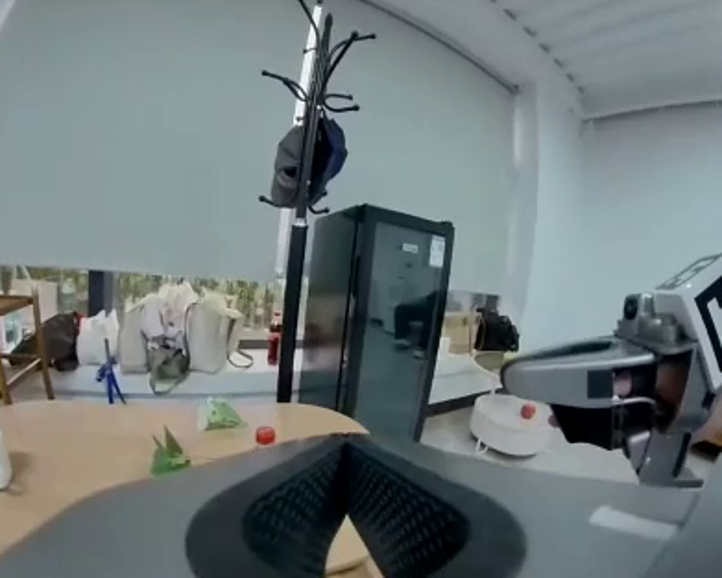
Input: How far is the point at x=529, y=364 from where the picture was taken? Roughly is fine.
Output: roughly 7 inches
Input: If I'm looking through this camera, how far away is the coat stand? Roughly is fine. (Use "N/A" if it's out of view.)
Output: roughly 30 inches
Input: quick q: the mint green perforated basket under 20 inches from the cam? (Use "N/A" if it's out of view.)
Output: N/A
